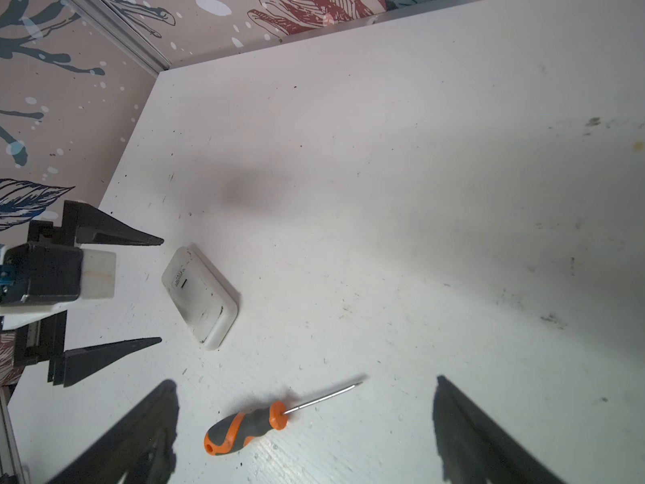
Q: How far is the spot at pixel 548,330 from me, looking through this camera?
A: 17.0 centimeters
Q: From this vantage point, how far off is the spot at pixel 458,184?
A: 21.7 centimeters
Q: Straight-line distance, the spot at pixel 370,432 to the spot at pixel 392,46?
A: 33.2 centimeters
Q: Say the depth of the spot at pixel 468,154.
A: 22.0 centimeters
Q: Depth to the spot at pixel 379,155, please.
A: 25.7 centimeters
